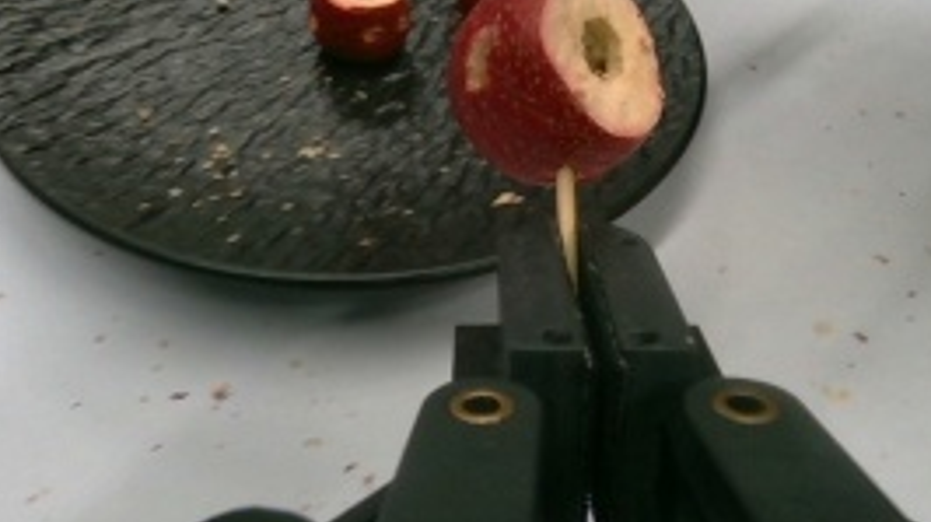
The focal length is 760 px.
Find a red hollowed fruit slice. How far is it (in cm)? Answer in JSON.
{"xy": [554, 64], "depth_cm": 8.3}
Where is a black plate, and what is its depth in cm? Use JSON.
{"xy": [264, 162], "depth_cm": 19.8}
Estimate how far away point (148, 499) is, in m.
0.150
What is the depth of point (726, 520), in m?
0.061
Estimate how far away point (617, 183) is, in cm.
19.2
